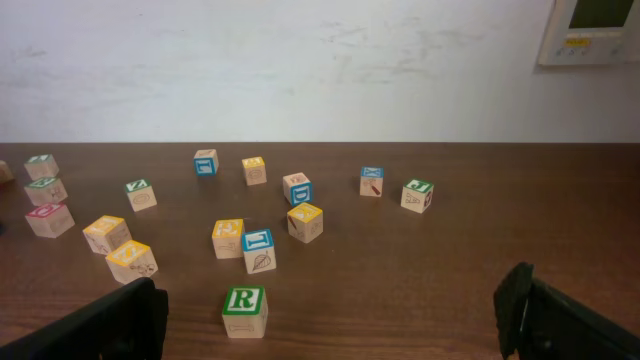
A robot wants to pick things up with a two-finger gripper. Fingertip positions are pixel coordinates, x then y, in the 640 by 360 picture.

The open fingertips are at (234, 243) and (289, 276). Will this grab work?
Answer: No

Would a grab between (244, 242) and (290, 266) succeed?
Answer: No

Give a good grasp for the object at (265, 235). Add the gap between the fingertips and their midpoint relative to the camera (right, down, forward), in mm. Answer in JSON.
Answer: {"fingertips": [[239, 287], [277, 235]], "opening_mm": 82, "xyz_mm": [-60, 84, 342]}

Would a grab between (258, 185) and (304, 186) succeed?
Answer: No

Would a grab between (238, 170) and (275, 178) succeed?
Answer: Yes

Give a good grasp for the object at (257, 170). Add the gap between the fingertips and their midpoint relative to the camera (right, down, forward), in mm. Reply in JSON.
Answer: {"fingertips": [[234, 175], [276, 176]], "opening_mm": 67, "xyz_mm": [-96, -4, 503]}

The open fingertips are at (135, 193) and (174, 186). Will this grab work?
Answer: No

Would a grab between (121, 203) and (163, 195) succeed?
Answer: Yes

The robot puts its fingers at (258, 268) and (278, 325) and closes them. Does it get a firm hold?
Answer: No

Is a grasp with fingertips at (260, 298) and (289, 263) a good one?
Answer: No

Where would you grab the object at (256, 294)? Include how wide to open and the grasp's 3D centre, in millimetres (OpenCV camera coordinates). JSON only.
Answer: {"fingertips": [[218, 318], [279, 318]], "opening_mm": 53, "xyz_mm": [-59, 121, 280]}

